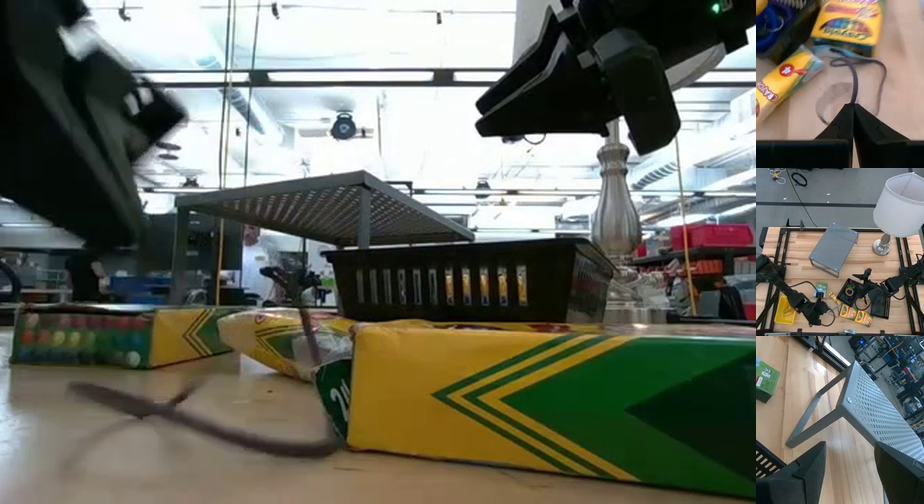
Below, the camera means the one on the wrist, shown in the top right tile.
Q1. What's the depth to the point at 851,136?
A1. It's 6.3 cm away.

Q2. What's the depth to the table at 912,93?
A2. It's 16.5 cm away.

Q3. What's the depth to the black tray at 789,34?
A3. It's 14.5 cm away.

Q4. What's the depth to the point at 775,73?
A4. It's 15.0 cm away.

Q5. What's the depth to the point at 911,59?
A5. It's 18.1 cm away.

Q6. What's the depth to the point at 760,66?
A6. It's 18.5 cm away.

